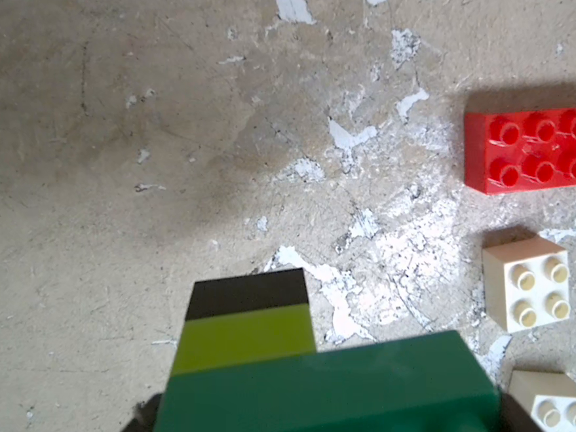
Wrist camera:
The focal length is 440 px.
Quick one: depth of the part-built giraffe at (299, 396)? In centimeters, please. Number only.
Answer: 8.6
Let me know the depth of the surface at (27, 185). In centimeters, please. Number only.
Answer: 17.9
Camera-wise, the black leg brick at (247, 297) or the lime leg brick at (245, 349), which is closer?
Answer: lime leg brick
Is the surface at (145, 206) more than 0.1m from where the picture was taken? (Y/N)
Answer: Y.
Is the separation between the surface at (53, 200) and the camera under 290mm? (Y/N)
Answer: Y.
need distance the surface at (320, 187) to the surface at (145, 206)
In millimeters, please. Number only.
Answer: 71
